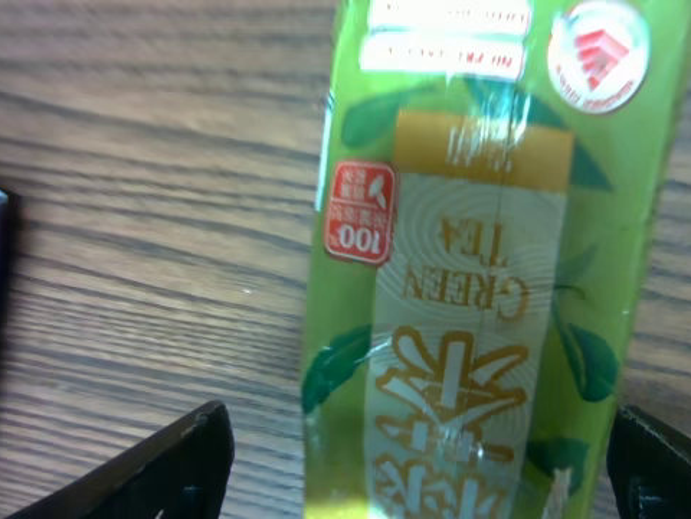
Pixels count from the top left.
- How far are the fingers' ends from the green tea pouch seen at (506, 98) (cm)?
- 6.5 centimeters
